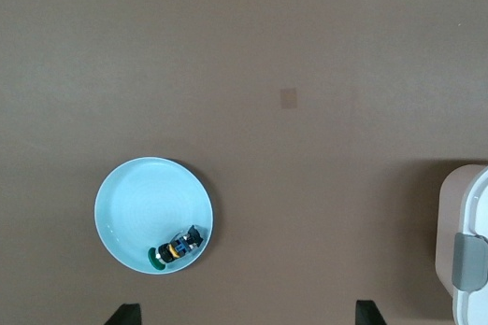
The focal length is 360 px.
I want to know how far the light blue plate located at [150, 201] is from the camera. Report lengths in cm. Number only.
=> 57
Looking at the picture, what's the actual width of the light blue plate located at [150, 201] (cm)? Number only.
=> 18
